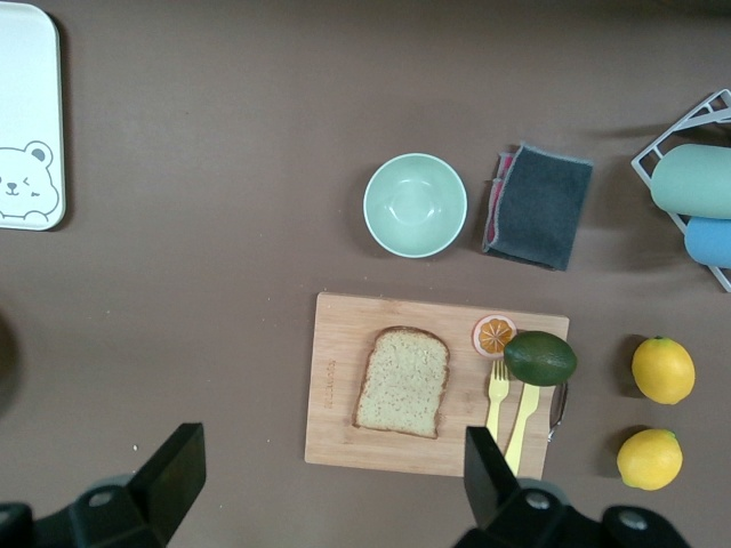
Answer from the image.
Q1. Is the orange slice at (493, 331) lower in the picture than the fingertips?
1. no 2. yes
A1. 1. no

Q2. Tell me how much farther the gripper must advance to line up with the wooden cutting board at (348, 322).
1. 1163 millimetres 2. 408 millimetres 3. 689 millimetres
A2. 2. 408 millimetres

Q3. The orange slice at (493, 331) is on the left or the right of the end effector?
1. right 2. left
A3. 1. right

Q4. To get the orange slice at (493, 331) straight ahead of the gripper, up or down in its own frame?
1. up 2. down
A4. 2. down

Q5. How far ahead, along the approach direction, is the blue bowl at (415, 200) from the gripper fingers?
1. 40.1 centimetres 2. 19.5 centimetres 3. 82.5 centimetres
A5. 1. 40.1 centimetres

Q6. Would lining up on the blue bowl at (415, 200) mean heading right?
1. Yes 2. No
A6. 1. Yes

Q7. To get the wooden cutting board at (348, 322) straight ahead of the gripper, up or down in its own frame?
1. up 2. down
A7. 2. down

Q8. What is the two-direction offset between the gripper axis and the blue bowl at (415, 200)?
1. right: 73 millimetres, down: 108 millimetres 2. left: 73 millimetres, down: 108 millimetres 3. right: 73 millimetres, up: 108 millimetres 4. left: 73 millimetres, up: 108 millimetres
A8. 3. right: 73 millimetres, up: 108 millimetres

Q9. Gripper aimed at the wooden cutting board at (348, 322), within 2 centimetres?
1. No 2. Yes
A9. 1. No

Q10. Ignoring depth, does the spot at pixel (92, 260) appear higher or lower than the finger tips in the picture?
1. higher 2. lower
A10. 1. higher

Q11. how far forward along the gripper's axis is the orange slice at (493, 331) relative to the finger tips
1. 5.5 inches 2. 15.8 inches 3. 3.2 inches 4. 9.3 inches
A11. 2. 15.8 inches

